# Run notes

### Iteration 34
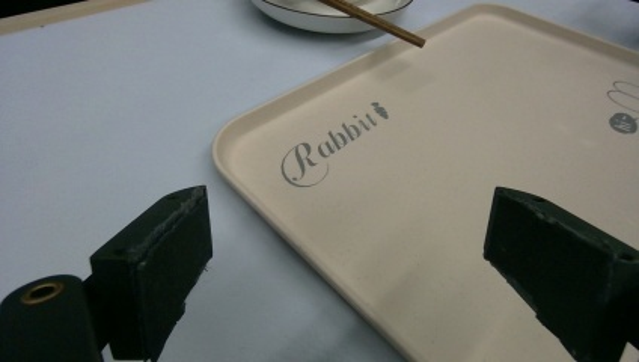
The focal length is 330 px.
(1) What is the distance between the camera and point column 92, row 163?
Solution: 20.2 cm
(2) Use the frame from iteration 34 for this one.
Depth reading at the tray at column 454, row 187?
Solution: 20.3 cm

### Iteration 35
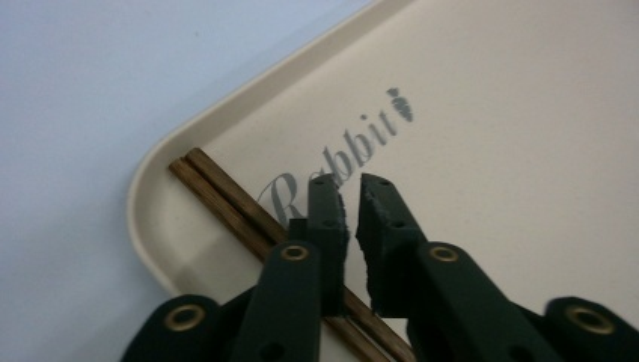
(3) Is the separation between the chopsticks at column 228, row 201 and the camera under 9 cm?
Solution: No
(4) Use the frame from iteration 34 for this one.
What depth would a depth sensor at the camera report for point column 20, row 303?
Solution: 5.5 cm
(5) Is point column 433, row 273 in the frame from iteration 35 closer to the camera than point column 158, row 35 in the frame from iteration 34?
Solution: Yes
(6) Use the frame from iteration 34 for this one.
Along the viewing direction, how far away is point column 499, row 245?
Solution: 9.0 cm
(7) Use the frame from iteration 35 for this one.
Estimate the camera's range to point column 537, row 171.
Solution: 16.0 cm
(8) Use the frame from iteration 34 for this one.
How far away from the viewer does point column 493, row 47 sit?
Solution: 32.6 cm
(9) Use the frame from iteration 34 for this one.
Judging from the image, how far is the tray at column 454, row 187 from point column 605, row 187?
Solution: 10.1 cm
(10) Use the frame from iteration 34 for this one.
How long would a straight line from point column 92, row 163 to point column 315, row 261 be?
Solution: 15.4 cm
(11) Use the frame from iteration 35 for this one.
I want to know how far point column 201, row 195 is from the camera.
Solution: 12.6 cm
